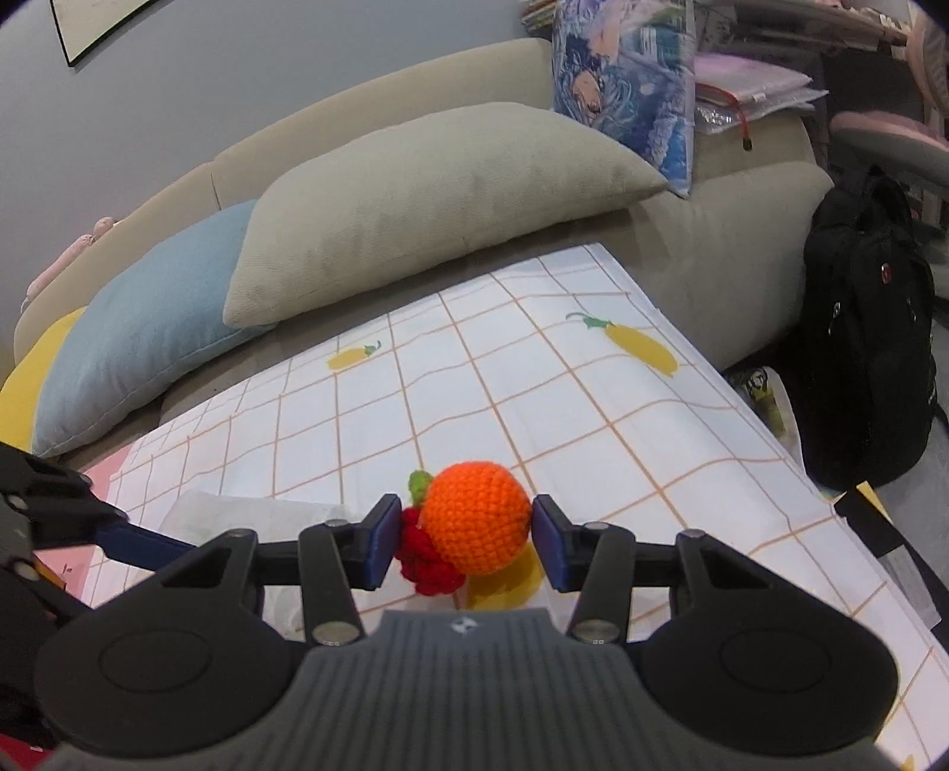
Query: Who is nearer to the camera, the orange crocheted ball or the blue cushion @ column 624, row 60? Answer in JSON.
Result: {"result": "orange crocheted ball"}
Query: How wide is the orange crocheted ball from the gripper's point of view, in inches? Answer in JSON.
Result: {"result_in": 1.2}
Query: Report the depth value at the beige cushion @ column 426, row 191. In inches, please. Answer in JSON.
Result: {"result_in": 14.1}
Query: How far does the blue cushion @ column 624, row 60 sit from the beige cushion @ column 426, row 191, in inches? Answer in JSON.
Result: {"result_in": 13.1}
